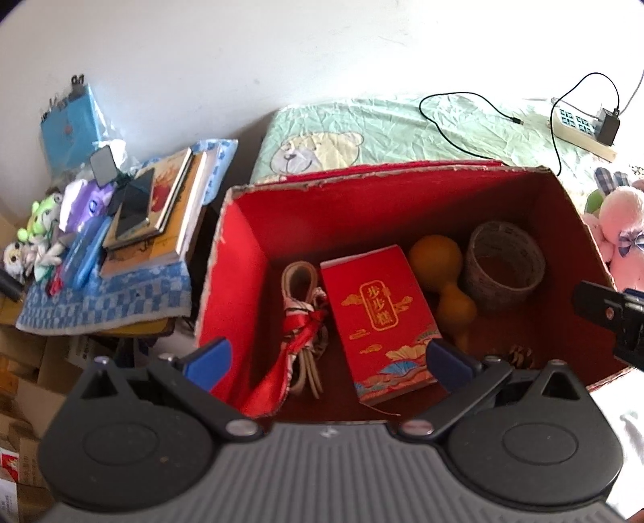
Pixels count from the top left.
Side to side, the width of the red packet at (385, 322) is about 0.079 m.
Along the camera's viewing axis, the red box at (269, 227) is 0.280 m out.
